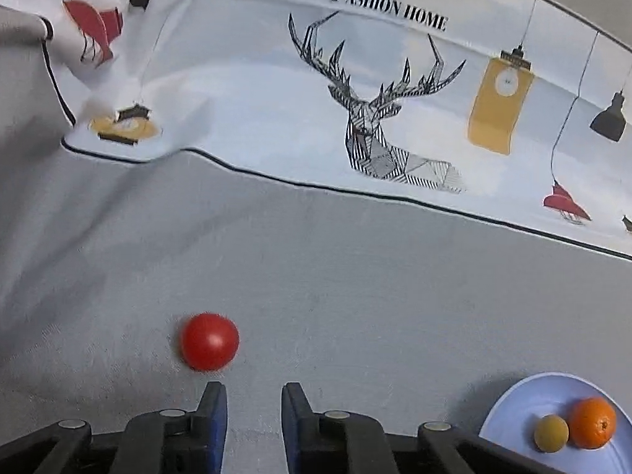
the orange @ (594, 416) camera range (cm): 26
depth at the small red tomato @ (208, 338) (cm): 25
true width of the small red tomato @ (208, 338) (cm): 3
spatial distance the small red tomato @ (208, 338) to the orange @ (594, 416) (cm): 28
